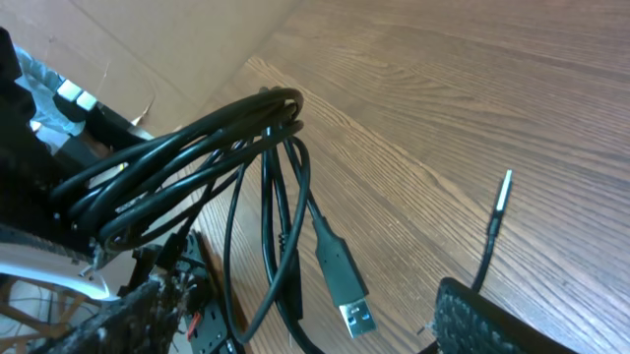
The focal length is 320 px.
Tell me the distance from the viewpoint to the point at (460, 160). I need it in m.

0.416

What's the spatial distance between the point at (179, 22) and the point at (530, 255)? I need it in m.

0.880

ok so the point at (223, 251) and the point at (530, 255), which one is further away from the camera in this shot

point at (223, 251)

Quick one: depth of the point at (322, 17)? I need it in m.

0.808

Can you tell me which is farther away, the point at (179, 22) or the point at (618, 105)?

point at (179, 22)

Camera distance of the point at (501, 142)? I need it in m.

0.399

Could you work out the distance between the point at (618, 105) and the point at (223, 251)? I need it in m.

0.580

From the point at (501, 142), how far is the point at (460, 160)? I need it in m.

0.053

